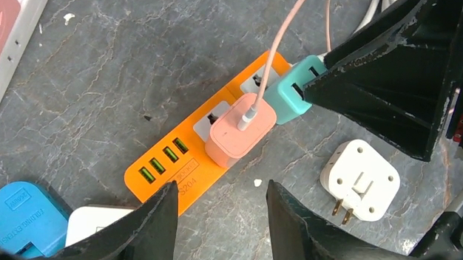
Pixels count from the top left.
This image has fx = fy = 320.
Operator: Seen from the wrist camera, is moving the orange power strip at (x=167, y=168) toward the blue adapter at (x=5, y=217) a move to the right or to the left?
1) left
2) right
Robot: 1)
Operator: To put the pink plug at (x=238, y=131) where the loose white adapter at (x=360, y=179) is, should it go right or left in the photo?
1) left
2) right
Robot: 2)
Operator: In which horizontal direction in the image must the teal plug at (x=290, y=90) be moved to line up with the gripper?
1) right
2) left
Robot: 2)
